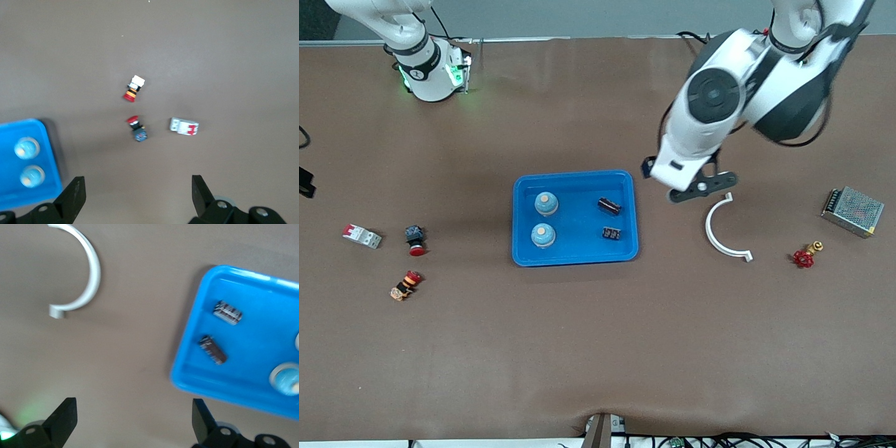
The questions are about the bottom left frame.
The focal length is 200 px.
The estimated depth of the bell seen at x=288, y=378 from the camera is 394 mm.
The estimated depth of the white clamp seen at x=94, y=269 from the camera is 360 mm.
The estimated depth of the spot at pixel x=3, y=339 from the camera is 456 mm.
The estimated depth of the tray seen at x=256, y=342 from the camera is 403 mm.
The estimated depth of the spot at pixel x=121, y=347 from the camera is 436 mm.
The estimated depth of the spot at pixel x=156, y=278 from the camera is 377 mm.
